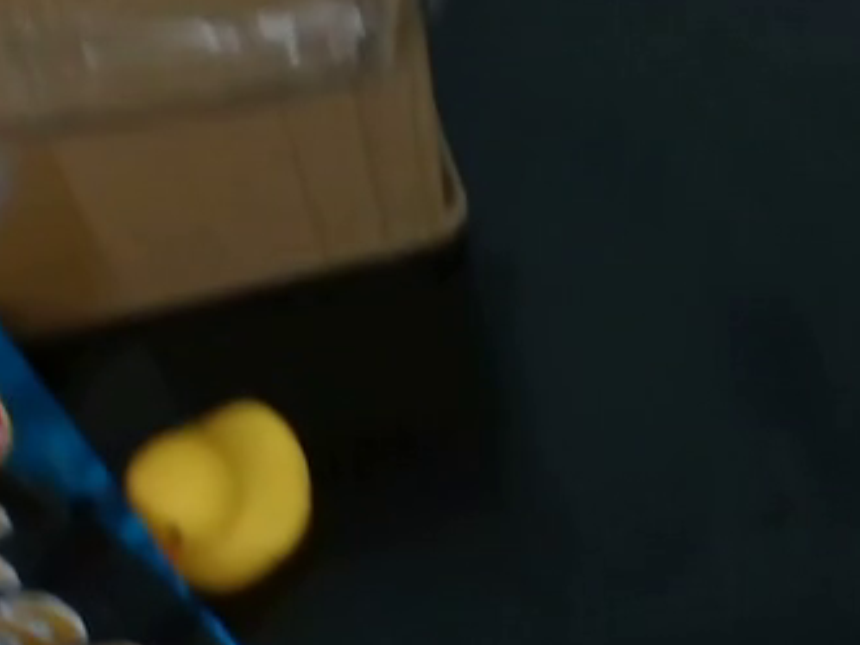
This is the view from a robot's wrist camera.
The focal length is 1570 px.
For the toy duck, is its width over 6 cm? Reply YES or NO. NO
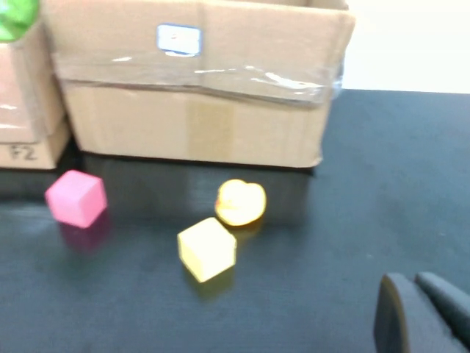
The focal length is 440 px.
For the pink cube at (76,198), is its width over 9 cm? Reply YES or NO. NO
